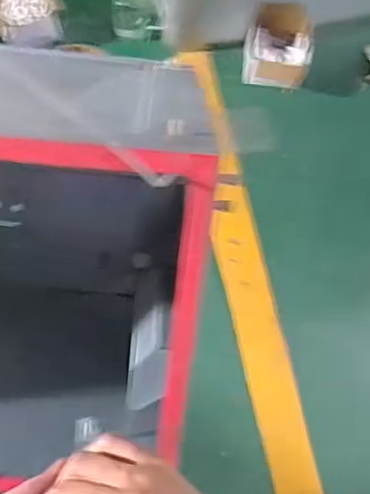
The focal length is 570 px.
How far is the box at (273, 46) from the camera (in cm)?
143.4
